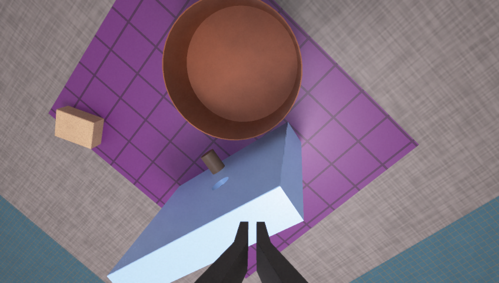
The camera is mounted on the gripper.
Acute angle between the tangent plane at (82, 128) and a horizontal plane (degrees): 0
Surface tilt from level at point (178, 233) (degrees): 90
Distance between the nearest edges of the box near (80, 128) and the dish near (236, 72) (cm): 13.2
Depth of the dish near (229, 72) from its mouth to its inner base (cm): 5.7
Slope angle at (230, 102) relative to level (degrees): 0
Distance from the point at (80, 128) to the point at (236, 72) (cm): 21.8
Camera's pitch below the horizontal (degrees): 69
